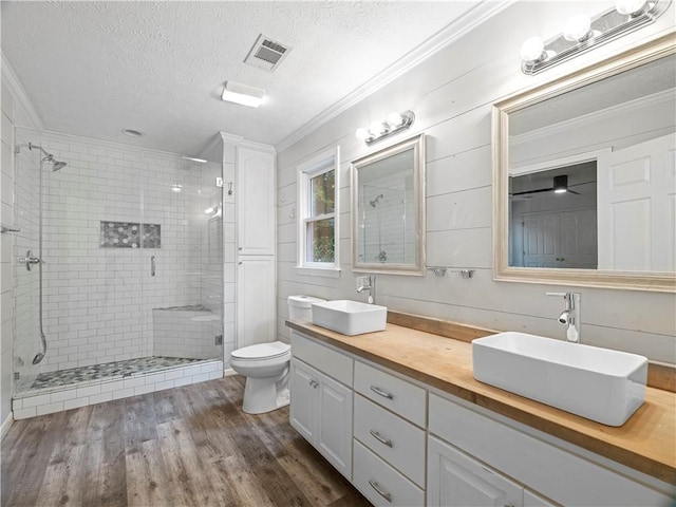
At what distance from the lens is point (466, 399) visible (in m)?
1.10

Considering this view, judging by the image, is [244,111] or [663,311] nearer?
[663,311]

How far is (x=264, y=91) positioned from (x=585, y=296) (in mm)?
2375

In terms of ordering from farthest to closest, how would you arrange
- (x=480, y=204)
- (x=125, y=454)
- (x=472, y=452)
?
(x=125, y=454), (x=480, y=204), (x=472, y=452)

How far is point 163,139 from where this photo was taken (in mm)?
3465

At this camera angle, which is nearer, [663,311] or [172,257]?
[663,311]

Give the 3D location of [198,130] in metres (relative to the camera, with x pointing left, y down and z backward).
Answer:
(1.36, -1.20, -3.22)

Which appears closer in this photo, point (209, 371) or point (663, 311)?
point (663, 311)

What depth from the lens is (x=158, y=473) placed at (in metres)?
1.88

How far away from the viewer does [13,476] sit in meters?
1.83

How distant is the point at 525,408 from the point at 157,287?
3.89 m

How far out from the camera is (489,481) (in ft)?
3.42

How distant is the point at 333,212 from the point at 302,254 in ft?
2.00

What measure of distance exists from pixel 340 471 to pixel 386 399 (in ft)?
1.97

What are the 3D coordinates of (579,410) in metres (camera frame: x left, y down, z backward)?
(-0.66, 0.43, -0.91)

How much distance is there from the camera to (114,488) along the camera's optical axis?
5.77 feet

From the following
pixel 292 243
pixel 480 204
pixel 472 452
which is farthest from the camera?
pixel 292 243

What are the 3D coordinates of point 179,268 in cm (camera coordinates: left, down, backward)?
(189, 18, -394)

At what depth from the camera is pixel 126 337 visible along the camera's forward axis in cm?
364

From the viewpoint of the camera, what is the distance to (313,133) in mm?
3096

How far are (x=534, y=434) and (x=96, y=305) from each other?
406cm

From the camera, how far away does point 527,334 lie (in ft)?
4.78

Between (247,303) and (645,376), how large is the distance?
312cm
